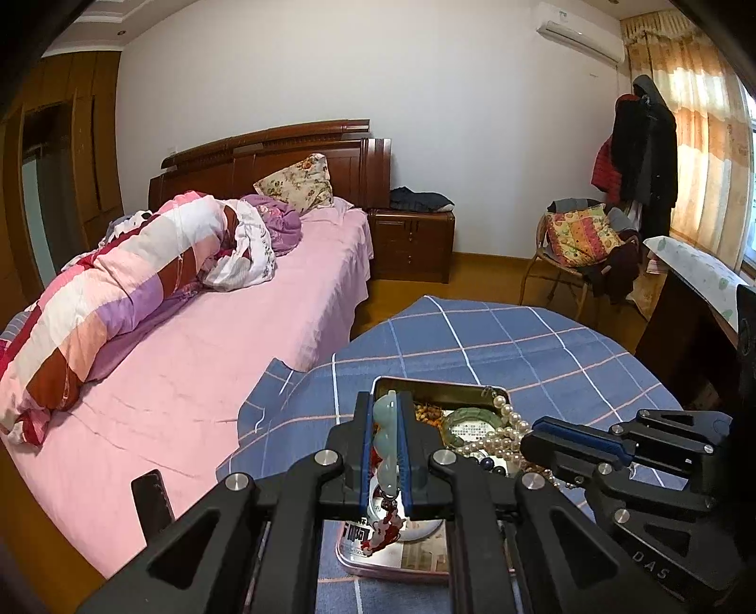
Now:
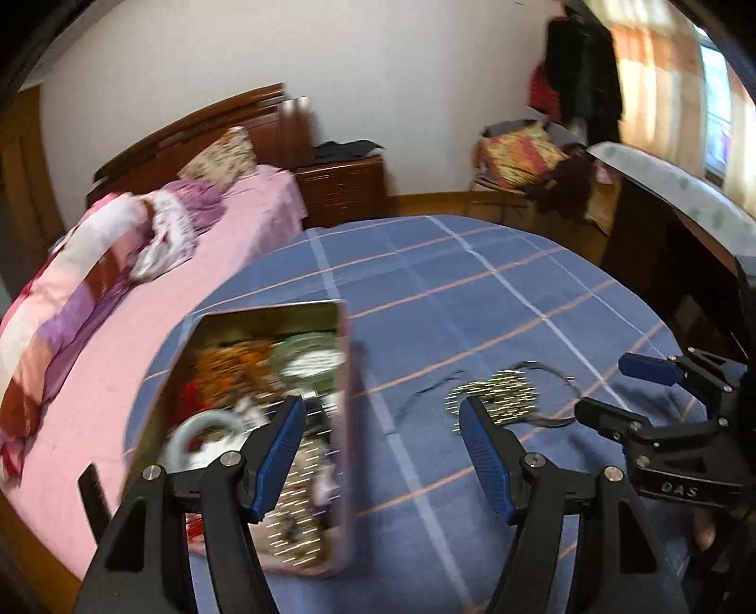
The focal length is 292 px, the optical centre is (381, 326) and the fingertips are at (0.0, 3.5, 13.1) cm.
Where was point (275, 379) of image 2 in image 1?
[450, 441]
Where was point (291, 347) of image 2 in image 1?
[455, 416]
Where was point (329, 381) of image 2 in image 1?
[491, 447]
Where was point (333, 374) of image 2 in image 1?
[490, 442]
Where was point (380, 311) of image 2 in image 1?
[509, 393]
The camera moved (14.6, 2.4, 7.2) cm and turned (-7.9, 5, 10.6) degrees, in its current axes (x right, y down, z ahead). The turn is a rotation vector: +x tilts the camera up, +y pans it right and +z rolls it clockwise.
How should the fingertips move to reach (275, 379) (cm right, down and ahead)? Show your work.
Match in image 1: (450, 441)
Lens distortion: too large to triangulate
Depth: about 21.5 cm
Right of the camera: about -8.2 cm
Down from the camera: about 4.2 cm
From the fingertips = (right, down, depth) - fingertips = (-8.2, 4.2, 21.5) - (0.0, 3.5, 13.1) = (-8.2, 0.7, 8.4) cm
Would closing now pinch that exact spot? no
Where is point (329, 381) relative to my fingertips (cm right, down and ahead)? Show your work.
Match in image 1: (491, 447)
Lens distortion: too large to triangulate
Depth: about 21.6 cm
Right of the camera = (x - centre x) * depth / focal length = (329 - 381) * 21.6 / 292 = -3.8 cm
Down from the camera = (y - centre y) * depth / focal length = (381 - 326) * 21.6 / 292 = 4.1 cm
From the fingertips = (right, down, depth) - fingertips = (-3.8, 4.1, 21.6) - (0.0, 3.5, 13.1) = (-3.8, 0.6, 8.5) cm
Would closing now pinch that exact spot? no
